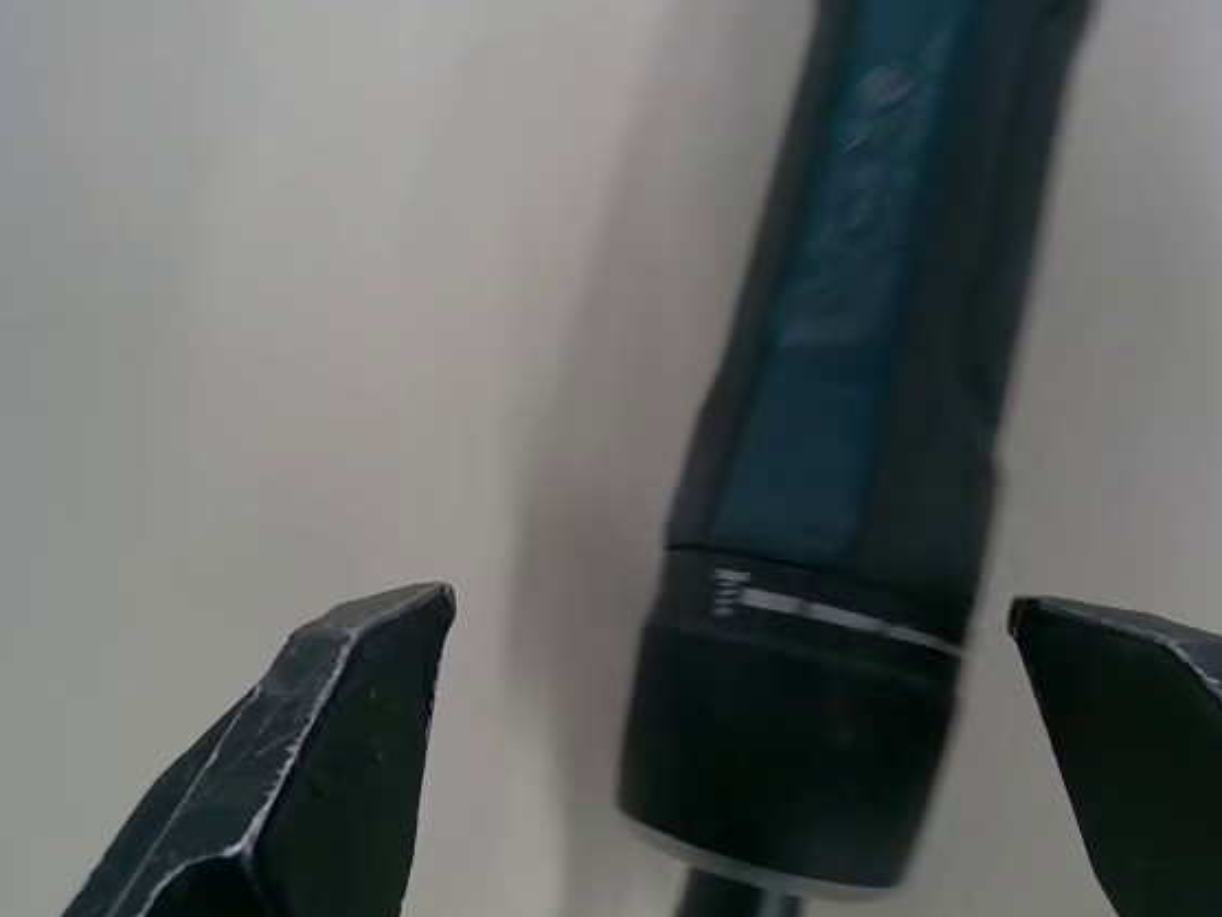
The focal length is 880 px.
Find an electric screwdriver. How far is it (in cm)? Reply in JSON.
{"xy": [804, 632], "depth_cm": 8.8}
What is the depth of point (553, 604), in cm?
12.6
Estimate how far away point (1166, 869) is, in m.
0.077
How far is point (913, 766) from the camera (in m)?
0.090
